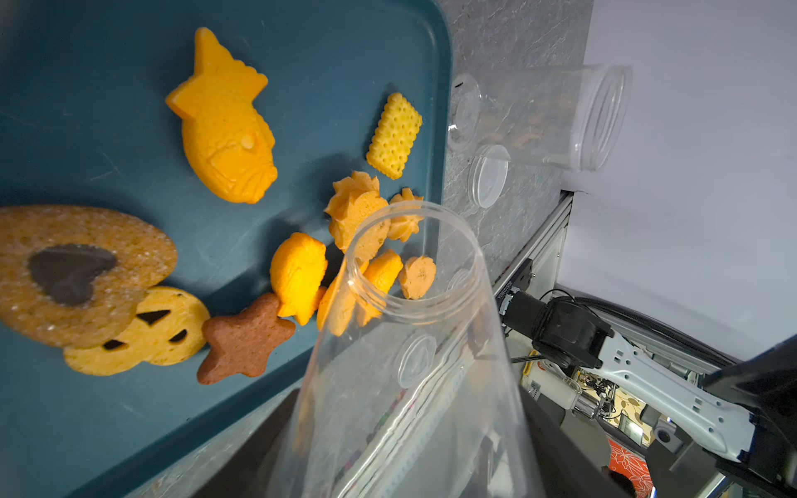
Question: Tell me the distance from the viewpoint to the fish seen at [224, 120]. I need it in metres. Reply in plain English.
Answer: In camera coordinates, the fish seen at [224, 120] has a depth of 0.11 metres.

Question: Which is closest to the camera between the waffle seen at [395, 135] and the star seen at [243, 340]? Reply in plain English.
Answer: Checking the waffle seen at [395, 135] against the star seen at [243, 340], the one with less depth is the star.

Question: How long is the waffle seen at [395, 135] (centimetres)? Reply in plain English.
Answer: Physically, the waffle seen at [395, 135] is about 5 centimetres in length.

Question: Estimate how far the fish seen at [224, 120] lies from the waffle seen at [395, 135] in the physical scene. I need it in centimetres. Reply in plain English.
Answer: In the real scene, the waffle seen at [395, 135] and the fish seen at [224, 120] are separated by 10 centimetres, point to point.

